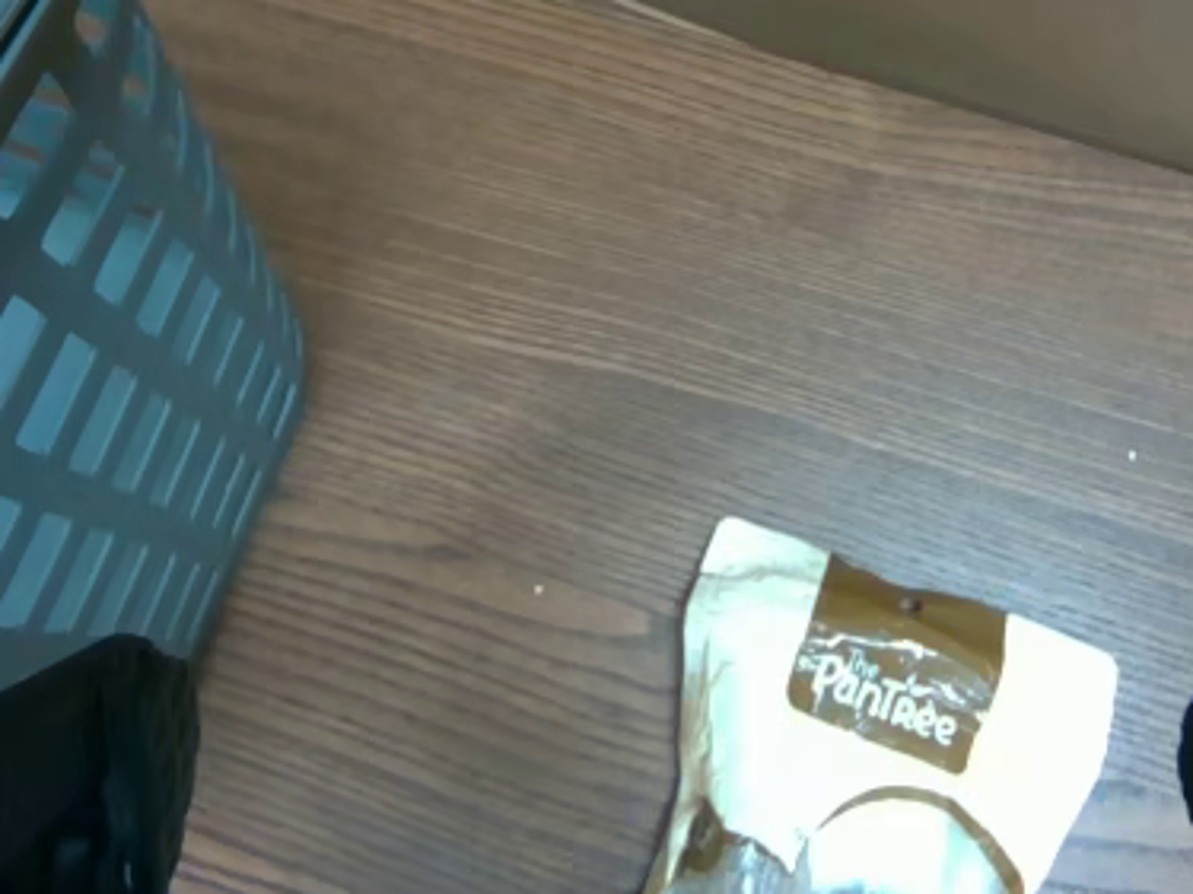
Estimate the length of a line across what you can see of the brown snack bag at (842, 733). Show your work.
True size ~ 14.8 cm
Endpoints: (681, 709), (1097, 772)
Size in pixels = sqrt((1097 - 681)**2 + (772 - 709)**2) = 421 px
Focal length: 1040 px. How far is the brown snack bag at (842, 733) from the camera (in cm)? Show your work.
Distance from the camera = focal length * true size / size in pixels = 1040 * 14.8 / 421 = 36.6 cm
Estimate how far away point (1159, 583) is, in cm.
39.6
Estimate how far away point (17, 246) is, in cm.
19.1
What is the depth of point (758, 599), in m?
0.374
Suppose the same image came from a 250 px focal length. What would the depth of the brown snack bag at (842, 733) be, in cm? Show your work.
Distance from the camera = focal length * true size / size in pixels = 250 * 14.8 / 421 = 8.8 cm
